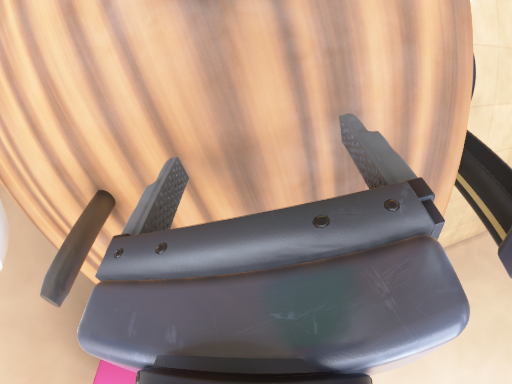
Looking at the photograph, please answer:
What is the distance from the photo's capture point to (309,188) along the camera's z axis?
8.04 inches

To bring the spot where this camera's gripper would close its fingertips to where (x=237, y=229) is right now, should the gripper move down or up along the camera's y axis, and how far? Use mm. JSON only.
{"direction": "down", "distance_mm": 40}

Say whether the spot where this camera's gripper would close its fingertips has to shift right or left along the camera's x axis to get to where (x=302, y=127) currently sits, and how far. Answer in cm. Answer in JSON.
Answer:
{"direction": "right", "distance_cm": 3.3}

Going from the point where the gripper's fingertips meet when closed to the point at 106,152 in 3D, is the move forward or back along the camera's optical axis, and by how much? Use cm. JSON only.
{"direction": "forward", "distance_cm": 2.8}

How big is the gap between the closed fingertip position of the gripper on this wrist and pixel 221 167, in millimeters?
50

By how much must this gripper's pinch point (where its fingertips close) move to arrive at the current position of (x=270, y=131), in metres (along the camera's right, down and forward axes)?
(0.009, -0.015, 0.017)

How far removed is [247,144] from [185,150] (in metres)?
0.050

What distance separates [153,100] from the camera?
154 millimetres

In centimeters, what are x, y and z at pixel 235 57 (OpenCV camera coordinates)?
(-1.3, -8.8, 13.6)

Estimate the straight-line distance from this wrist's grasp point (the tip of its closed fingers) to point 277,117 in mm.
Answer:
30

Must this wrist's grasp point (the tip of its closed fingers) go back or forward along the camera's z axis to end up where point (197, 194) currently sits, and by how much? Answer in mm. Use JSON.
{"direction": "forward", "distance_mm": 58}

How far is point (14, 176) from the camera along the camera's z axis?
0.198 m

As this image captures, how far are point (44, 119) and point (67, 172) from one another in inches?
2.51

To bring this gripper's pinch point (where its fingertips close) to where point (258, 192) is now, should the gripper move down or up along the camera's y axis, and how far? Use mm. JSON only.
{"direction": "down", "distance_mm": 30}

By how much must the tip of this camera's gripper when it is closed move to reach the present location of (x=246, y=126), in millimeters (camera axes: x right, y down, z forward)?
(-8, -19, 15)

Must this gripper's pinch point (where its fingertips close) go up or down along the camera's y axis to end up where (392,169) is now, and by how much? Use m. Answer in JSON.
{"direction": "down", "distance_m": 0.020}

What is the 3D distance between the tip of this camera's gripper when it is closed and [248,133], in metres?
0.025

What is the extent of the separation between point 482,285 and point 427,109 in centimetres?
224.3

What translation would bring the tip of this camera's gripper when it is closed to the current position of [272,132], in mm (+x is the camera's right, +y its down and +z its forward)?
(11, -15, 18)

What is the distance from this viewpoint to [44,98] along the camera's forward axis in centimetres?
14.2
